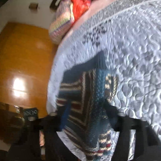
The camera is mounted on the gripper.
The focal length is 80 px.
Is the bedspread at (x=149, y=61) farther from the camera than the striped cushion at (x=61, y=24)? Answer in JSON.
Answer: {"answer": false}
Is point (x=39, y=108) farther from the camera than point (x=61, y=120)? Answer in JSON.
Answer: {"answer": true}
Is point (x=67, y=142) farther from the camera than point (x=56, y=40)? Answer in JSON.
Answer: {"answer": false}
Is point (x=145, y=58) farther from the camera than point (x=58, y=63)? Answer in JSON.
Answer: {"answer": false}
